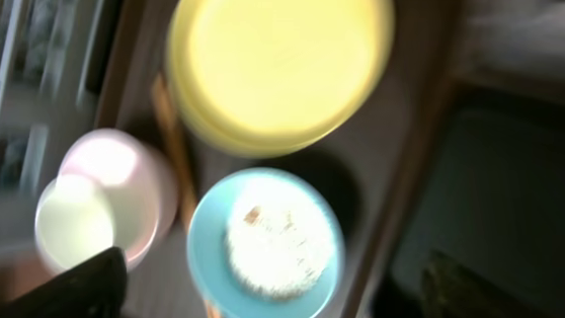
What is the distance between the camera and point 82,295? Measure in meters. 0.072 m.
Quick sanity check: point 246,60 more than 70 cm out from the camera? No.
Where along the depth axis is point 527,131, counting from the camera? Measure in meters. 0.236 m.
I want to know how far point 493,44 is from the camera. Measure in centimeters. 23.5 cm.
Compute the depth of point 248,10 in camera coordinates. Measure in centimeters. 28.6 cm.
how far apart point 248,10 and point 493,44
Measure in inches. 7.6 in.
